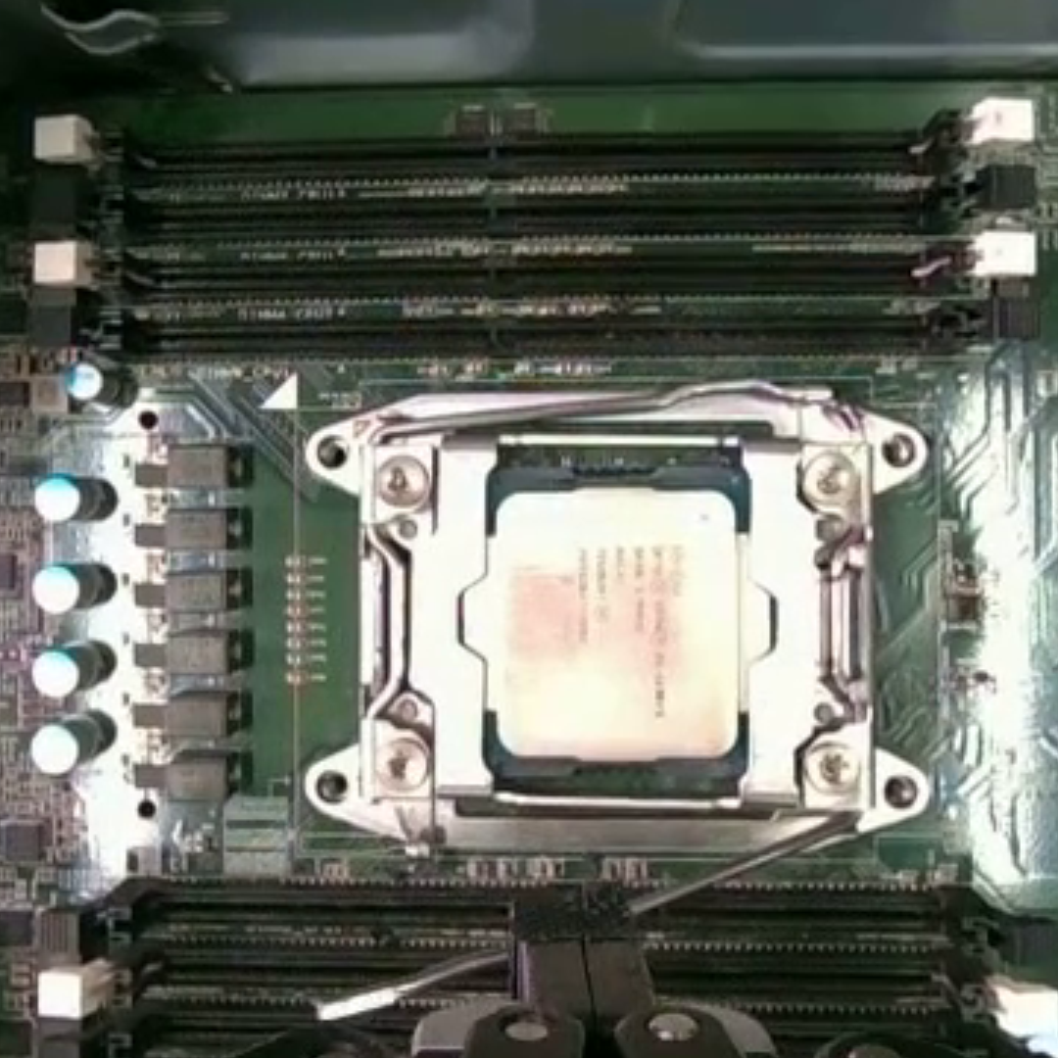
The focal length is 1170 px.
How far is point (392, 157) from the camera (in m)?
0.195
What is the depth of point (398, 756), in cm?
18.9
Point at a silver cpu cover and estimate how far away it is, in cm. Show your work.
Location: (618, 639)
Edge pixels: (364, 620), (872, 615)
Size in the image = √((872 - 364)² + (620 - 615)²) = 508 px
Actual size ≈ 8.2 cm
Distance = focal length · actual size / size in the image = 1170 · 8.2 / 508 = 18.9 cm
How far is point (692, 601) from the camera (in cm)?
18.6
